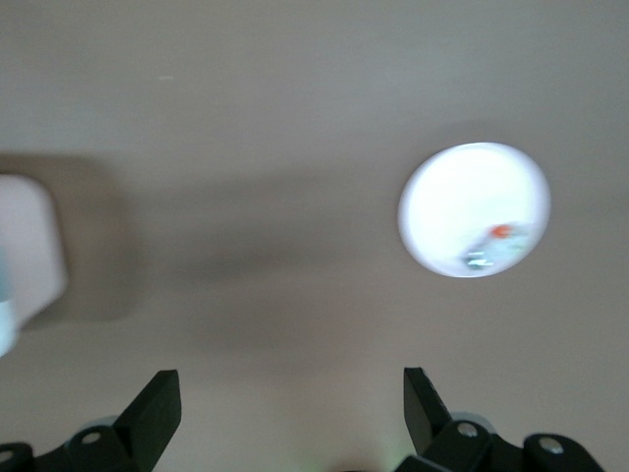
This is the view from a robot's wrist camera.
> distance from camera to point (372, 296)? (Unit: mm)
565
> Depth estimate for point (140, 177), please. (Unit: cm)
53.3
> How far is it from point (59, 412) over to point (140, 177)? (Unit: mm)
454
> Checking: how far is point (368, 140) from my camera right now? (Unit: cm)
50.3
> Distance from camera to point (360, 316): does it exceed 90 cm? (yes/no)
no
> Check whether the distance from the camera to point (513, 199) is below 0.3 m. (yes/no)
no
